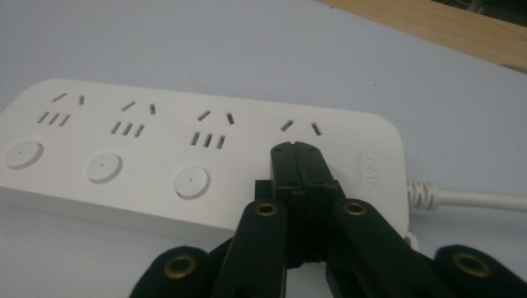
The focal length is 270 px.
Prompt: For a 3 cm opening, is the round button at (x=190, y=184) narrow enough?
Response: Yes.

